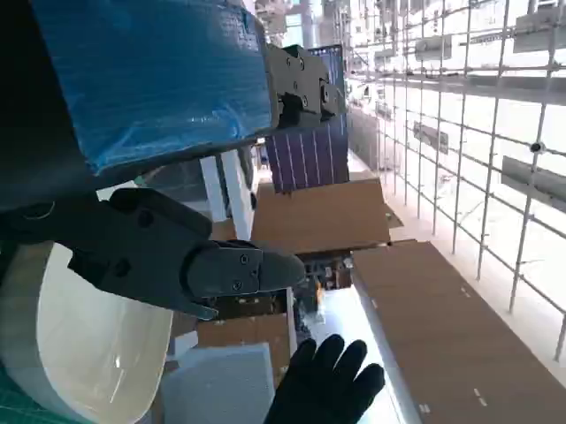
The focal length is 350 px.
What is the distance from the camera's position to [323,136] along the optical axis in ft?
4.86

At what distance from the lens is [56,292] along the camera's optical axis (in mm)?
315

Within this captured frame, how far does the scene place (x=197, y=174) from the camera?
169.3 centimetres

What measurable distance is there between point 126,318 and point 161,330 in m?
0.05

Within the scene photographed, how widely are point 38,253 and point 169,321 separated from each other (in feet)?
0.74

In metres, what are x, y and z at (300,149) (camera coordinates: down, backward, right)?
(-0.281, -1.511, 0.080)

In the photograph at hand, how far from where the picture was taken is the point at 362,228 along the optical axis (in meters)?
4.17

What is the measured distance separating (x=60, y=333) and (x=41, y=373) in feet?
0.30

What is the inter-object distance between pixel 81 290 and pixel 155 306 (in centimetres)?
11.3

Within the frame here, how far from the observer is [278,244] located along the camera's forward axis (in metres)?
4.13

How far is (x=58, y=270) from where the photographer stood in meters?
0.32

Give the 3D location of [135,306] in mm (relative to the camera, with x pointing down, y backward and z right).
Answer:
(117, -439, -186)

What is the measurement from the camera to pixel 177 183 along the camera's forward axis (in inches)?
67.12

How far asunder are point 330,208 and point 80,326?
13.426 feet

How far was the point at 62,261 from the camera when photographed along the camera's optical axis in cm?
32.8

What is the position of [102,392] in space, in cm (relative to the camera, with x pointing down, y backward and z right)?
(18.7, -35.8, -18.8)

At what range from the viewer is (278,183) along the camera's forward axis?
5.219 ft
